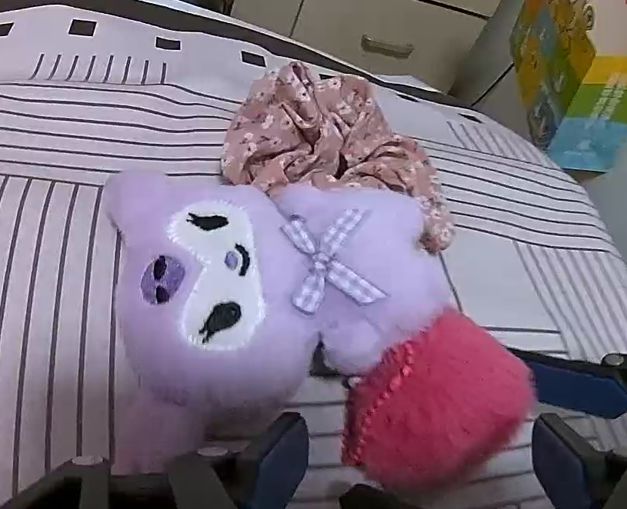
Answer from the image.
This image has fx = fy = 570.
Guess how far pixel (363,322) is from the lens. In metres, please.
approximately 0.163 metres

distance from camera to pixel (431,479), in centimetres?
approximately 16.0 centimetres

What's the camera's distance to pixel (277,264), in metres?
approximately 0.161 metres

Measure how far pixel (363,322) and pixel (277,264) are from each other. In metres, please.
approximately 0.029 metres

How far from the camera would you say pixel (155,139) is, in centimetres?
approximately 24.8 centimetres

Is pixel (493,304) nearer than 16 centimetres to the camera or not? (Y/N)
N

